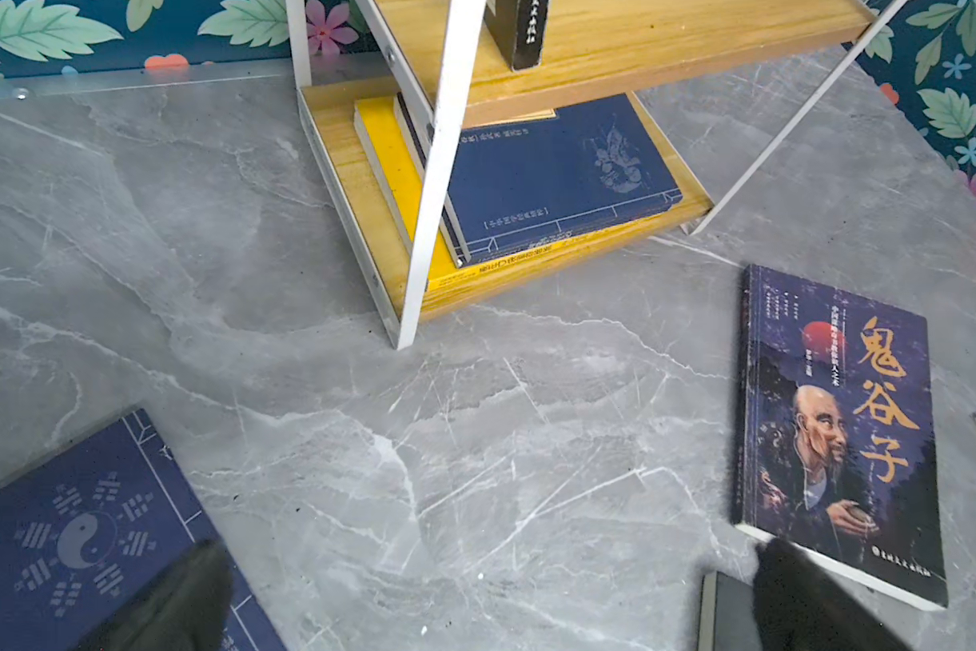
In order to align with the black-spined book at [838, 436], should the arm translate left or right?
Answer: right
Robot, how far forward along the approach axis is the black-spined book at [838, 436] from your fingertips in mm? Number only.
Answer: 237
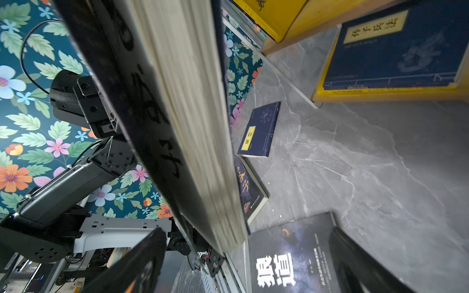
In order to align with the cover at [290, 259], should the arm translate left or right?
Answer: right
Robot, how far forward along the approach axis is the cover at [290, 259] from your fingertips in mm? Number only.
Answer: 126
